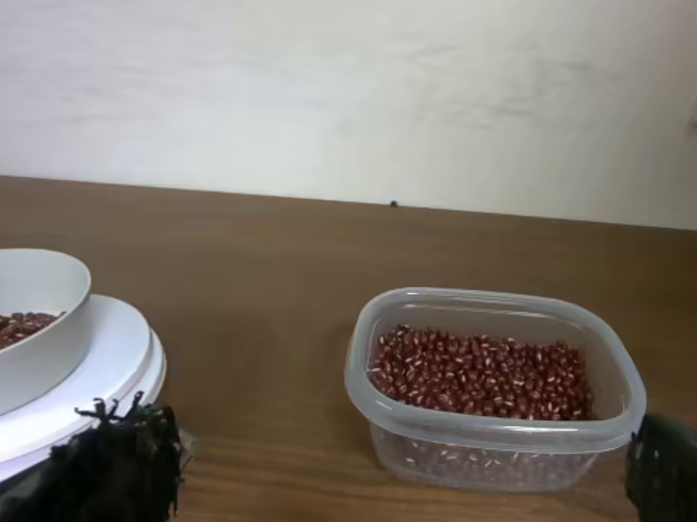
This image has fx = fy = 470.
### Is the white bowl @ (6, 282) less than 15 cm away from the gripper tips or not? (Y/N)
N

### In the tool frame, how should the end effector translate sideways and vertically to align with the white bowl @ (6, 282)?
left by 26.2 cm, then down by 6.7 cm

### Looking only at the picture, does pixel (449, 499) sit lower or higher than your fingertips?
lower

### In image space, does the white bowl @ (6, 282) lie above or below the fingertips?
above

